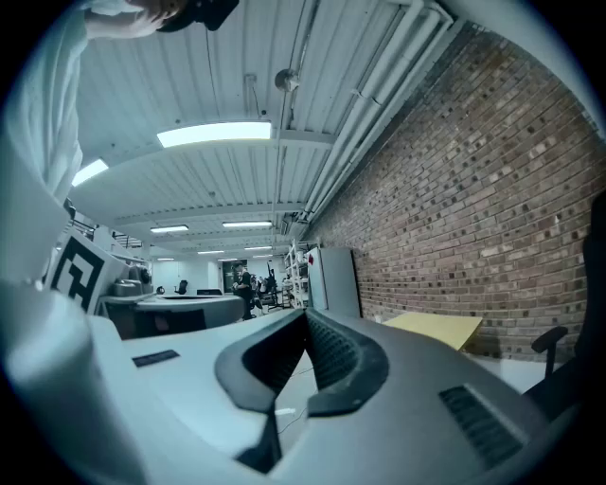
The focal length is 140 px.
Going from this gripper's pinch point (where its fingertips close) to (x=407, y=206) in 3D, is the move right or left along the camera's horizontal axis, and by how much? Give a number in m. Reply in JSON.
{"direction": "right", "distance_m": 0.994}

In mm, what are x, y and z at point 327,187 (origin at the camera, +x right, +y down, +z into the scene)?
(385, -864, 2351)

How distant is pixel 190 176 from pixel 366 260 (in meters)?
3.236

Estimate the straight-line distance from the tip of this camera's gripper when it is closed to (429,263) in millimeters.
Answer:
1402

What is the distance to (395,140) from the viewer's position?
3.853 feet

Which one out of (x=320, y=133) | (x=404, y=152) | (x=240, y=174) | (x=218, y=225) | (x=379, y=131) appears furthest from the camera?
(x=218, y=225)

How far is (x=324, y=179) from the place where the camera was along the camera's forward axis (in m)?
2.109

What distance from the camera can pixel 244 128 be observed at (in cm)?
114.1

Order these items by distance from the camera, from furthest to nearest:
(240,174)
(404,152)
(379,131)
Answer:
1. (240,174)
2. (379,131)
3. (404,152)

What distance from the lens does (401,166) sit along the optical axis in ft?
3.875

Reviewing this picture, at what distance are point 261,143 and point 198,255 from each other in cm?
406.1

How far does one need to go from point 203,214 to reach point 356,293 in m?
3.676

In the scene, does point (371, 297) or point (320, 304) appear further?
point (320, 304)

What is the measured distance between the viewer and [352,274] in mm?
2065

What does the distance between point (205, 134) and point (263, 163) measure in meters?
1.174

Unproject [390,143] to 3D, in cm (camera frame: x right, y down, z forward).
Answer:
(93.1, -101.9, 124.5)

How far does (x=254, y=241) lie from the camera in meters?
4.441

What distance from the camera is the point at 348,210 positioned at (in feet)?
7.380

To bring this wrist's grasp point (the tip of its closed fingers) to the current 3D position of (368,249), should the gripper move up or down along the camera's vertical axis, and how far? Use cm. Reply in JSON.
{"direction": "down", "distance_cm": 10.9}

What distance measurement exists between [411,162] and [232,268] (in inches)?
191.23

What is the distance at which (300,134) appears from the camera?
1.616 m

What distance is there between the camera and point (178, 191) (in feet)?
7.565

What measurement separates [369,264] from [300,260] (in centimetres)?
164.8

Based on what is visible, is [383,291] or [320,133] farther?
[320,133]

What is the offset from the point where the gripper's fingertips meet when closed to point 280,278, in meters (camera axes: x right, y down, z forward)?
(-0.761, 1.251, 4.355)

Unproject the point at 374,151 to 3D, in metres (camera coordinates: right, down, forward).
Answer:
(0.866, -1.072, 1.510)
